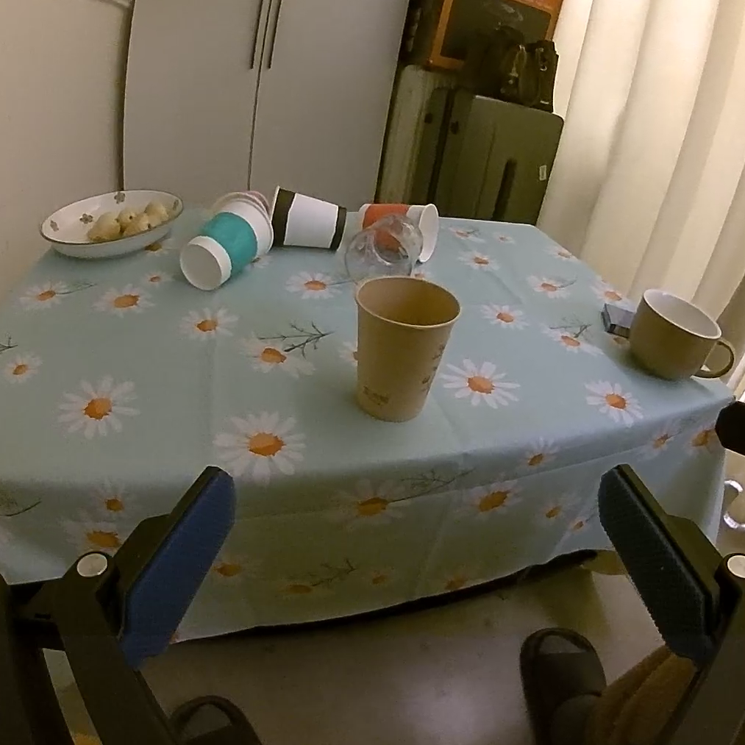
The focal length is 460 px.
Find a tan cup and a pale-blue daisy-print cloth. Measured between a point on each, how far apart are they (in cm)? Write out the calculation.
Tan cup: pixel (395, 379), depth ~ 30.1 cm
Pale-blue daisy-print cloth: pixel (113, 379), depth ~ 29.6 cm
Difference in the image plane ~ 22.3 cm
Depth difference = 30.1 - 29.6 = 0.5 cm
Straight-line distance = sqrt(difference in the image plane**2 + depth difference**2) = sqrt(22.3**2 + 0.5**2) = 22.3 cm
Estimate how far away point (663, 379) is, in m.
0.45
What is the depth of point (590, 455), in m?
0.37
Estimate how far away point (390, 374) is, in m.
0.30
